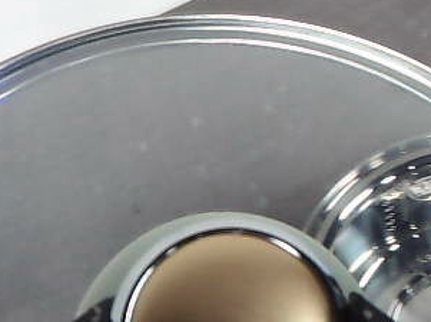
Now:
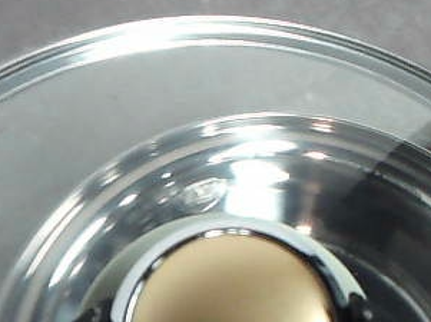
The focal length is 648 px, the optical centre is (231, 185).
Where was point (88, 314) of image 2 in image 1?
on the gripper
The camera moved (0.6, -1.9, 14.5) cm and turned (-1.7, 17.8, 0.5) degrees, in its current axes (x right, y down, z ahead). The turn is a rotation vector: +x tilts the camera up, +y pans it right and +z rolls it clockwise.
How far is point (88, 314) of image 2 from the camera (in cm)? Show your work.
In image 1: it moves with the camera, so can't triangulate
Depth ≈ 12.0 cm
